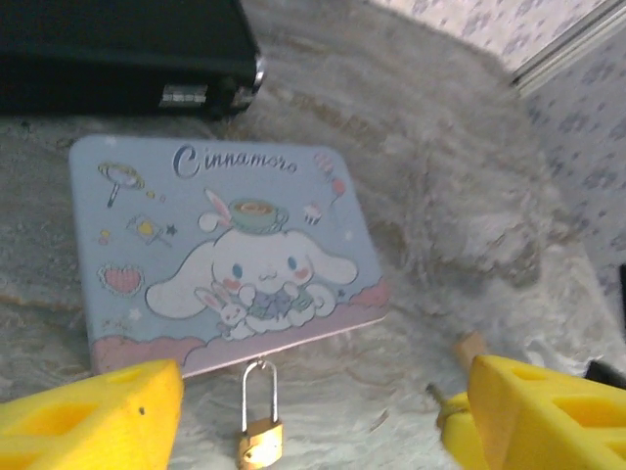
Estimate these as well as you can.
Q: How far into the scene is the brass padlock seen at (258, 441), counting from the camera (cm)?
A: 23.6
Q: Work out how far the point at (74, 91) is from the camera's viewpoint. (in cm)
A: 24.0
Q: So how far away from us is the counter seen at (440, 215) in this picture (cm)?
A: 44.3
Q: Estimate the camera's range to the point at (15, 120). (in cm)
A: 25.0
Q: Is the point at (559, 111) farther from the camera than the point at (332, 160), or is it the other way around?
A: point at (559, 111)
Q: how far between the counter seen at (440, 215) and the point at (15, 120)
(in cm)
A: 39.6
Q: How far off is the point at (186, 429) from whoever took this picture (cm)?
A: 23.6
